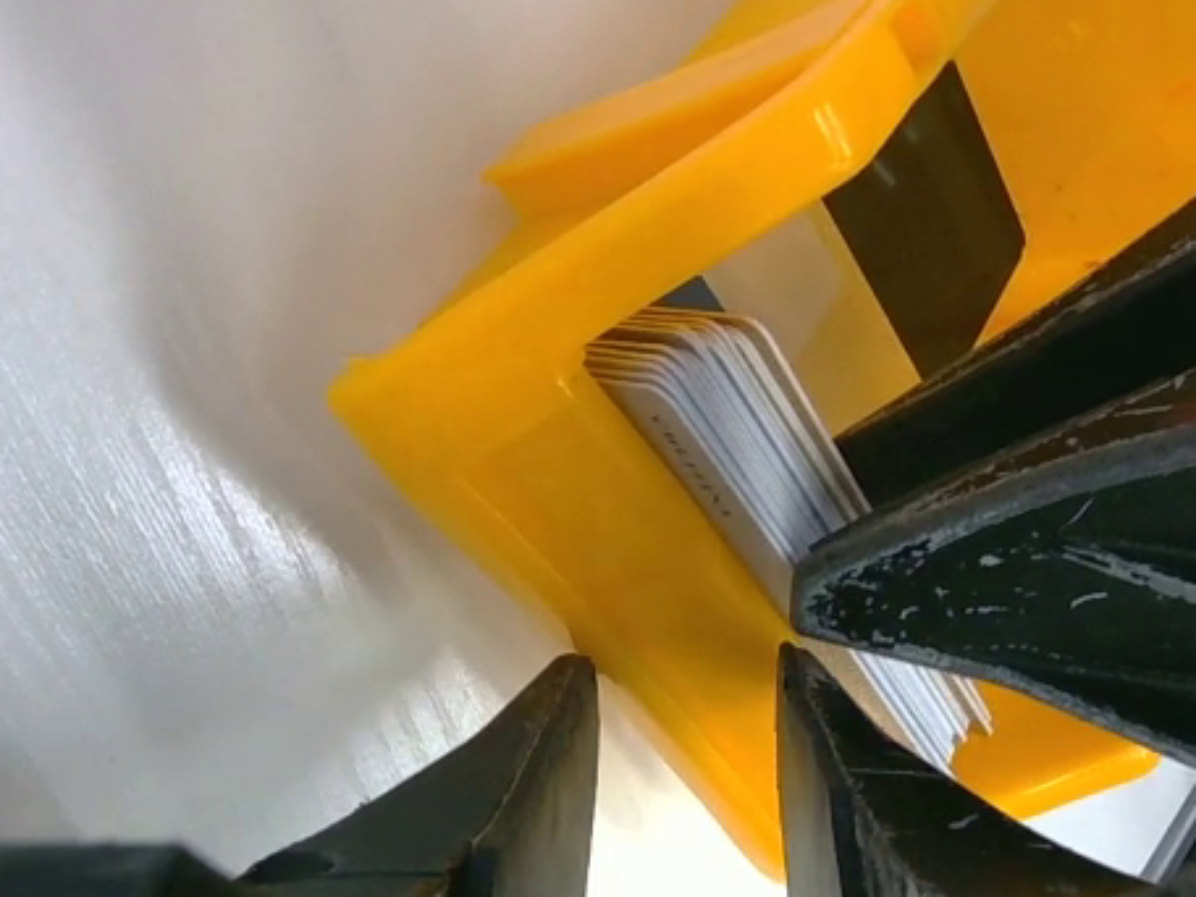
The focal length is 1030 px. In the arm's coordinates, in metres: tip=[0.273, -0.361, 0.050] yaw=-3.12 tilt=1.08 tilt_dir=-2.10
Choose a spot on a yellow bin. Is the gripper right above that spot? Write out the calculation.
Yellow bin: at (1131, 51)
Where the gripper would land: (679, 675)
Gap right in the picture ≈ 0.114 m
Gap up in the picture ≈ 0.121 m
Picture right, in the arm's axes = (cos(yaw), sin(yaw)) = (cos(-3.12), sin(-3.12)) = (-1.000, -0.022)
Picture up, in the arm's axes = (-sin(yaw), cos(yaw)) = (0.022, -1.000)
Move = gap right · picture right + gap up · picture up = 0.114 · (-1.000, -0.022) + 0.121 · (0.022, -1.000) = (-0.111, -0.124) m
Goal = tip + move = (0.273, -0.361) + (-0.111, -0.124) = (0.162, -0.485) m
Length of the move = √((-0.111)² + (-0.124)²) = 0.166 m
Lined up (within 0.02 m)? 0.166 ≥ 0.02, so no
